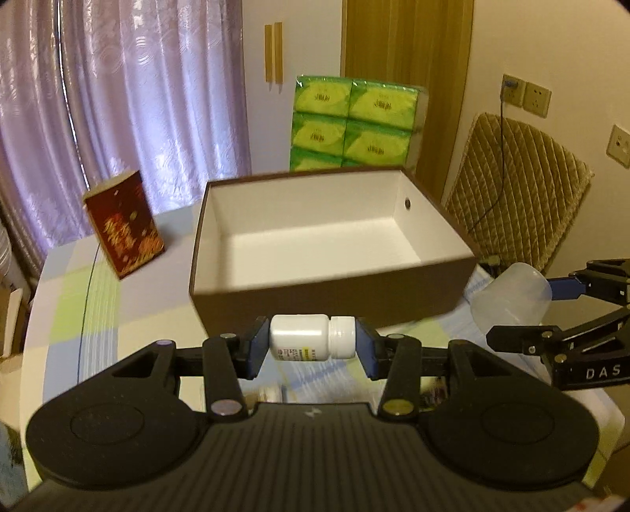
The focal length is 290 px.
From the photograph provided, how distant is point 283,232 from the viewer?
51.2 cm

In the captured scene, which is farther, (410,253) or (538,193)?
(538,193)

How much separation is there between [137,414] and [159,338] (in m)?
0.344

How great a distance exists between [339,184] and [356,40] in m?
0.359

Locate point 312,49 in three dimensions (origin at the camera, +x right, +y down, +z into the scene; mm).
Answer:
(-7, -519, 620)

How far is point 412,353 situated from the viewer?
8.9 cm

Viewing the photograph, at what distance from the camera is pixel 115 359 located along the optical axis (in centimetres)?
30.5

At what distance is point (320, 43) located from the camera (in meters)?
0.581

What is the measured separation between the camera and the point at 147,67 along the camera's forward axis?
881mm

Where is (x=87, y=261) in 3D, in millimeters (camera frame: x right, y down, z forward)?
(-431, 15, 436)

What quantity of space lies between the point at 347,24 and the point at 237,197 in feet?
1.454

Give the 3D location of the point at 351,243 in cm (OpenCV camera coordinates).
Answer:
(6.1, -1.6, 49.4)

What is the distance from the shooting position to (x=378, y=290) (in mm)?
306

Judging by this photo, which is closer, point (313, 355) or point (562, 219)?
point (313, 355)

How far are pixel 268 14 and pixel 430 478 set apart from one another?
109.2 cm

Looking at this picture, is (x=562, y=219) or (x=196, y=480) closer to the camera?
(x=196, y=480)

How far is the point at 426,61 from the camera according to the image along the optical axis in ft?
2.059

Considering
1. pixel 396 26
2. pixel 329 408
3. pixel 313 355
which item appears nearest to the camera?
pixel 329 408

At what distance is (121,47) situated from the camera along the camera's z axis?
0.766 m

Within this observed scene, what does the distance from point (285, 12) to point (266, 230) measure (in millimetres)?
681

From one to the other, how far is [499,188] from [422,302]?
617 mm

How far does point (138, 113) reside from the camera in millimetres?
982

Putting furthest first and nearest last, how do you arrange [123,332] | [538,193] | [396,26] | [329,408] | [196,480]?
[538,193], [396,26], [123,332], [329,408], [196,480]
